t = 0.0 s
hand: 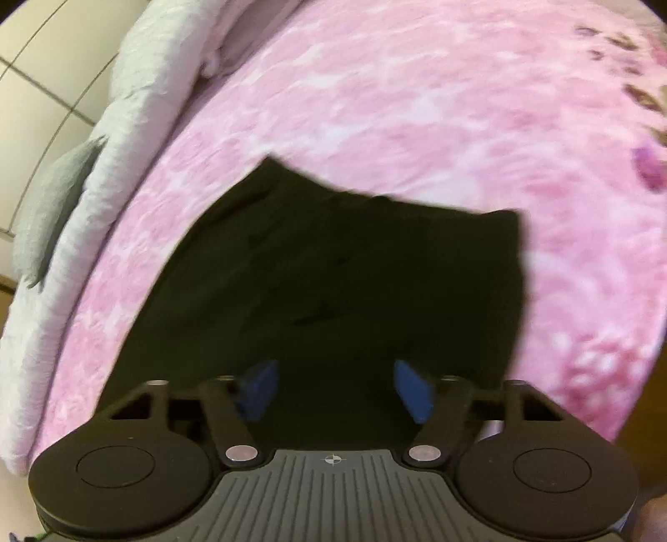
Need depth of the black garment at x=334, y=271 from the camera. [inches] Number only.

10.3

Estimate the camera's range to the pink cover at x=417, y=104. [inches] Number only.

11.8

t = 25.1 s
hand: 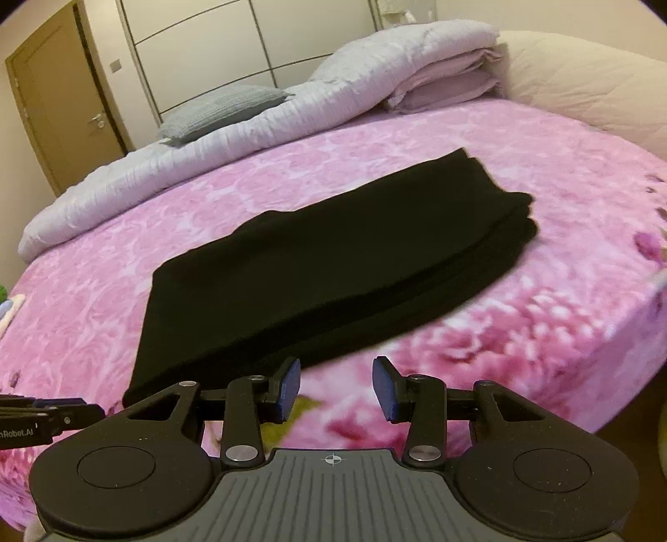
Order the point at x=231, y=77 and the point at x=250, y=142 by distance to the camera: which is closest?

point at x=250, y=142

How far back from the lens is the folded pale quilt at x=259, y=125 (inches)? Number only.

30.5

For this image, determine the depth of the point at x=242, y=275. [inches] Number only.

13.4

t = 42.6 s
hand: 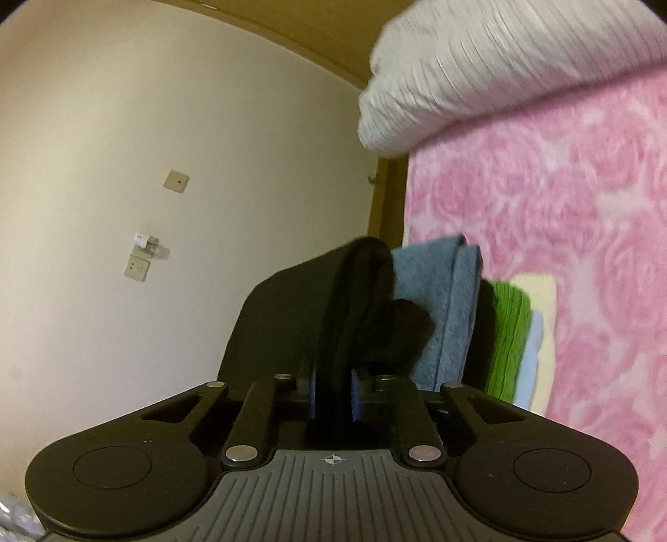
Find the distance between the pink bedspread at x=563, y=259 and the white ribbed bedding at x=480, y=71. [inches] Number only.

11.8

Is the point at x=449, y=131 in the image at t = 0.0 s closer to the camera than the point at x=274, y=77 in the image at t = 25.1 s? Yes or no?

Yes

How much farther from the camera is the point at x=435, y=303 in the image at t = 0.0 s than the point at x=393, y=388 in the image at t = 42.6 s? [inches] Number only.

4.9

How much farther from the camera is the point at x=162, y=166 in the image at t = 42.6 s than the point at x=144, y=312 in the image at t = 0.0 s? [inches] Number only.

31.7

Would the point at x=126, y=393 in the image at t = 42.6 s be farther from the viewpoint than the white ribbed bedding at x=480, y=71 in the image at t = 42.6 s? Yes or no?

Yes

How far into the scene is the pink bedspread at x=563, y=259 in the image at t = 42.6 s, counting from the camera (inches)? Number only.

11.9

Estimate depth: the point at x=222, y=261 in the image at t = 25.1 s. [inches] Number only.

14.5

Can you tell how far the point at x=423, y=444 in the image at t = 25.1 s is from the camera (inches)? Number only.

2.5

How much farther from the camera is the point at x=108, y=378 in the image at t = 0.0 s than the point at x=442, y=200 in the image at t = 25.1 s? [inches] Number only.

4.0

